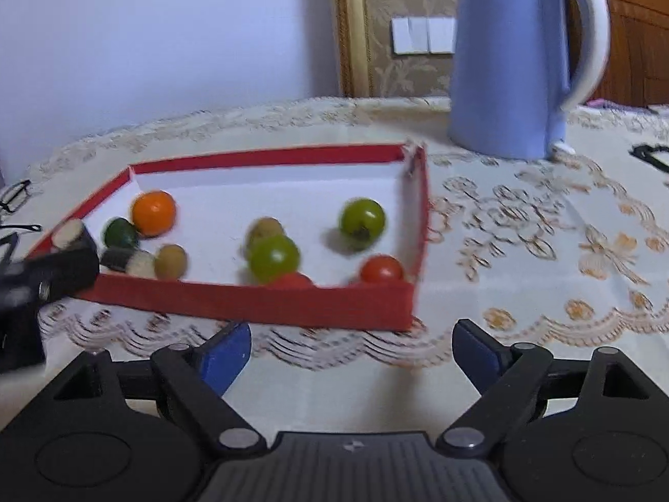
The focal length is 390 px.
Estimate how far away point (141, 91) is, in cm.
88.0
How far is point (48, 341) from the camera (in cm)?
19.8
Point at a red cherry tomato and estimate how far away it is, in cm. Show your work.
Location: (380, 268)
Edges: (360, 268), (402, 268)
Apparent size = 402 - 360 = 42 px
Physical size ≈ 2.4 cm
Distance = focal length × physical size / apparent size = 390 × 2.4 / 42 = 22.3 cm
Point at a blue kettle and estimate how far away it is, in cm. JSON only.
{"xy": [514, 92], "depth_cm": 35.4}
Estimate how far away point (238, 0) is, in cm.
80.2
